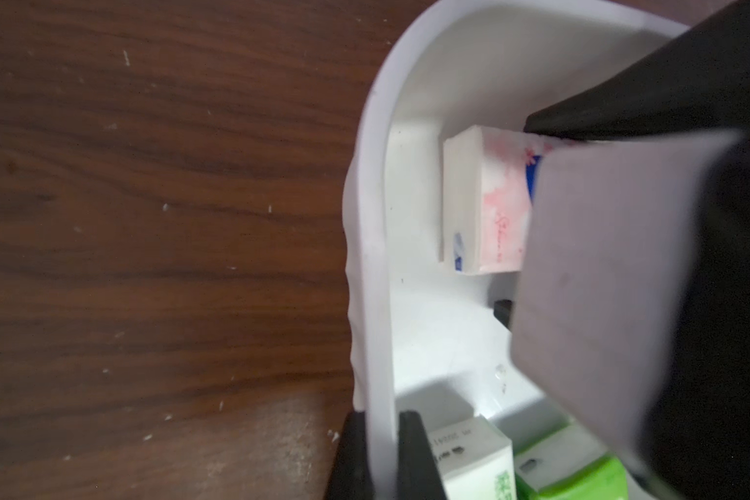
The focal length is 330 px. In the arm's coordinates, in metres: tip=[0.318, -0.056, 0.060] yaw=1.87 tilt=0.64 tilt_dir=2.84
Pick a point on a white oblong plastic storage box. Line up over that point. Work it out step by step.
White oblong plastic storage box: pixel (426, 350)
Going straight down, the gripper lands at: (355, 369)
Offset right in the picture ≈ 0.029 m
Offset up in the picture ≈ 0.006 m
Picture right, in the arm's axes = (cos(yaw), sin(yaw)) = (cos(1.87), sin(1.87)) = (-0.295, 0.956)
Picture up, in the arm's axes = (-sin(yaw), cos(yaw)) = (-0.956, -0.295)
Move = offset right × picture right + offset up × picture up = 0.029 × (-0.295, 0.956) + 0.006 × (-0.956, -0.295) = (-0.014, 0.026) m
Goal = tip + move = (0.318, -0.056) + (-0.014, 0.026) = (0.304, -0.030) m
Length of the move = √((-0.014)² + 0.026²) = 0.030 m
Lined up before moving (within 0.02 m)? 0.030 ≥ 0.02, so no
